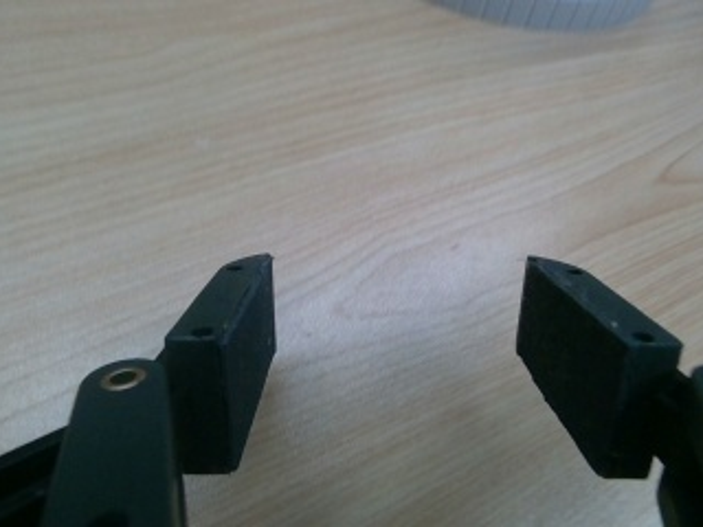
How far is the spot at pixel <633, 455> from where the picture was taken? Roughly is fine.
7 centimetres
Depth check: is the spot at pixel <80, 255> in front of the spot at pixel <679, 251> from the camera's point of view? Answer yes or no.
Yes
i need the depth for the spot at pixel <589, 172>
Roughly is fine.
17 centimetres
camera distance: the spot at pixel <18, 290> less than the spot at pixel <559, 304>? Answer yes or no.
No
